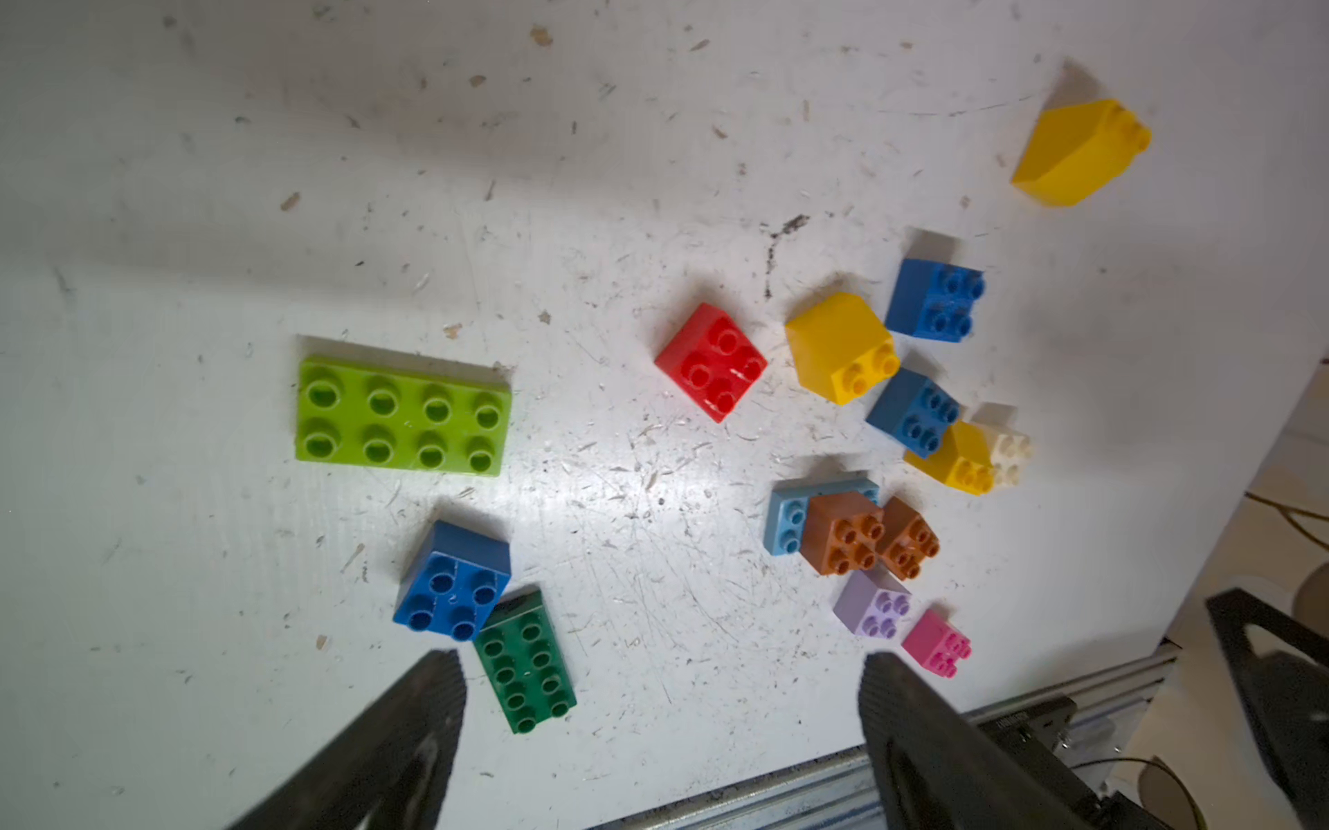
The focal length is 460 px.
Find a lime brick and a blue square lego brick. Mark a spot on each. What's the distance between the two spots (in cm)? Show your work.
Lime brick: pixel (371, 416), depth: about 15.2 cm
Blue square lego brick: pixel (454, 583), depth: about 16.7 cm
Gap in the image plane: about 6.0 cm
Depth gap = 16.7 - 15.2 = 1.5 cm
Straight-line distance = sqrt(gap in the image plane^2 + depth gap^2) = sqrt(6.0^2 + 1.5^2) = 6.2 cm
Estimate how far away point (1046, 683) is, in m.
0.435
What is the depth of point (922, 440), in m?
0.234
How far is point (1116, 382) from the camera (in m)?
0.311
